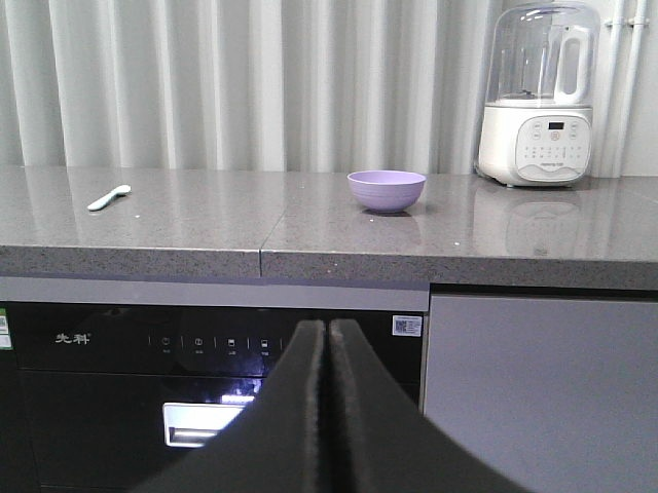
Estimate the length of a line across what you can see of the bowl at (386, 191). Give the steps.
Physical size: about 11.4 cm
Opposite edges: (352, 191), (421, 191)
Size in pixels = 421 - 352 = 69 px
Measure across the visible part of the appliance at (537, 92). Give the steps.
Physical size: about 22.5 cm
Opposite edges: (488, 87), (591, 99)
Size in pixels = sqrt((591 - 488)^2 + (99 - 87)^2) = 104 px
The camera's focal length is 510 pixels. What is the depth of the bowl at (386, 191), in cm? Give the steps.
Depth = focal length * physical size / size in pixels = 510 * 11.4 / 69 = 84.3 cm
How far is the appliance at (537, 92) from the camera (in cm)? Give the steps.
Depth = focal length * physical size / size in pixels = 510 * 22.5 / 104 = 110.3 cm
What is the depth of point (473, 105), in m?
1.234
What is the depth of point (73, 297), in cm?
72.4
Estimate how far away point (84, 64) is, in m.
1.292
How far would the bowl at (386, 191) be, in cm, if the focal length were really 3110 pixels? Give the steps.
Depth = focal length * physical size / size in pixels = 3110 * 11.4 / 69 = 513.8 cm
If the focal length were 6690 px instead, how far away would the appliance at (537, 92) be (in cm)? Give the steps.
Depth = focal length * physical size / size in pixels = 6690 * 22.5 / 104 = 1447.4 cm
